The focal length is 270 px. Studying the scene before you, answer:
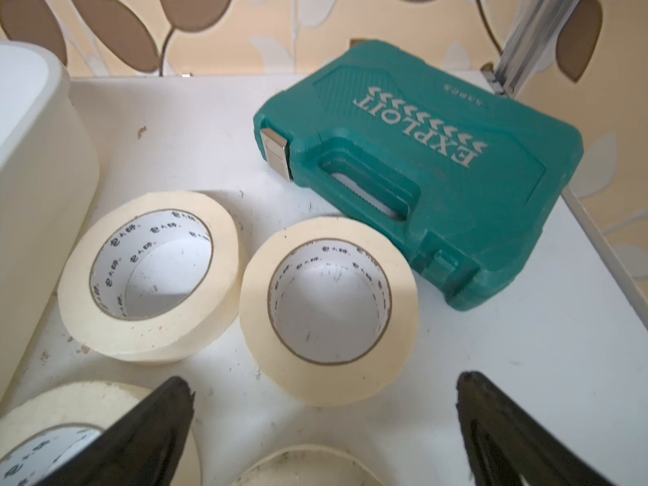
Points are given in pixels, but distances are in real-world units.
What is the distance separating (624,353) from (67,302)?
1.265ft

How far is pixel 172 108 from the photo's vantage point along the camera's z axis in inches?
12.86

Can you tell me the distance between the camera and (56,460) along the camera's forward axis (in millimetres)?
154

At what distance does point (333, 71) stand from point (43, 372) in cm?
32.8

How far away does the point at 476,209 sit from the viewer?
7.72 inches

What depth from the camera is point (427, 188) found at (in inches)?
8.06

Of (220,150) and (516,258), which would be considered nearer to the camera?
(516,258)

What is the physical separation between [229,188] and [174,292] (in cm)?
10.5

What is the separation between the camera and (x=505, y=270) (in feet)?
0.568

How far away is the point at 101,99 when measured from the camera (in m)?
0.331

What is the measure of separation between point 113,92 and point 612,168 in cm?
57.5

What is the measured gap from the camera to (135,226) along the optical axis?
0.203 meters

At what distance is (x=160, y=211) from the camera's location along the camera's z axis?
20.7 centimetres

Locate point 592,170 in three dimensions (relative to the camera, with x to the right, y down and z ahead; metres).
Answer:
(0.290, -0.073, 0.302)

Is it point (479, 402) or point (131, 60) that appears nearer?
point (479, 402)

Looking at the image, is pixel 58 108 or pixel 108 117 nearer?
pixel 58 108

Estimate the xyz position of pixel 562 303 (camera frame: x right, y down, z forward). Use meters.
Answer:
(0.190, 0.045, 0.223)

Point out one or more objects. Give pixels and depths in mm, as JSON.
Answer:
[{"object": "teal case", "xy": [421, 122], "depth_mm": 242}]
